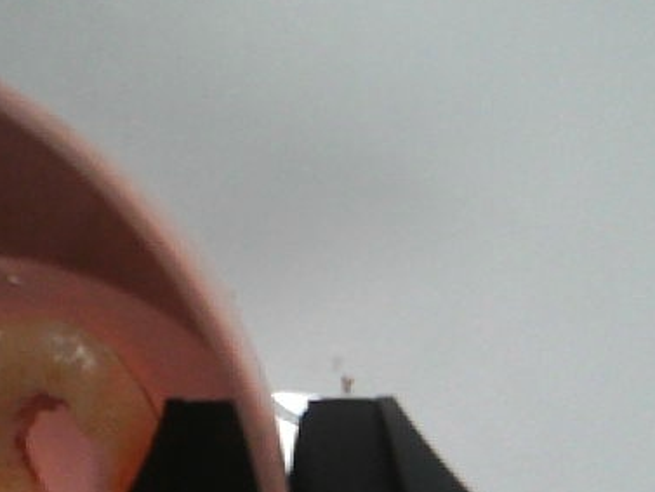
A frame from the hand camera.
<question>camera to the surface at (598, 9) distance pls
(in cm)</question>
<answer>About 20.3 cm</answer>
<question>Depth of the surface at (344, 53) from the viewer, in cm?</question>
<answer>About 19.3 cm</answer>
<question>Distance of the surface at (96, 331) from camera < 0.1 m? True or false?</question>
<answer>False</answer>
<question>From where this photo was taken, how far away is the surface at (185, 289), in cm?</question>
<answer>About 19.1 cm</answer>
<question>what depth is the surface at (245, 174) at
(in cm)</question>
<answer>About 19.2 cm</answer>
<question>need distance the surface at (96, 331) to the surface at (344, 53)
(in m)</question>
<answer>About 0.084 m</answer>
